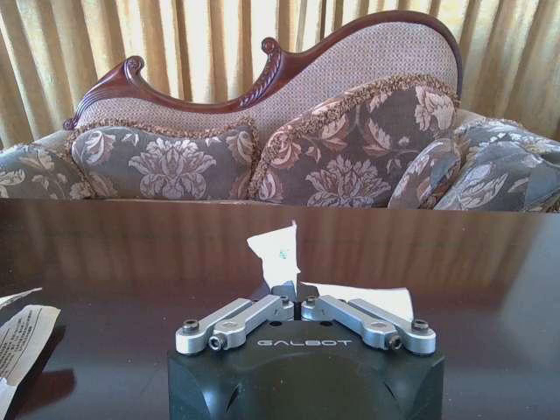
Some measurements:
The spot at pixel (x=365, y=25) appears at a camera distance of 1348 mm.
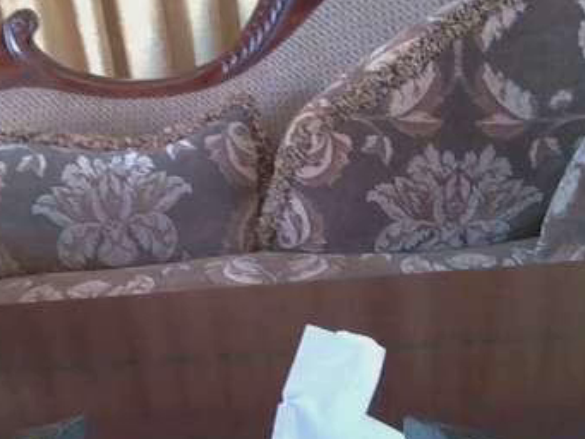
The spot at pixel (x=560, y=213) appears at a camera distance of 1093 mm.
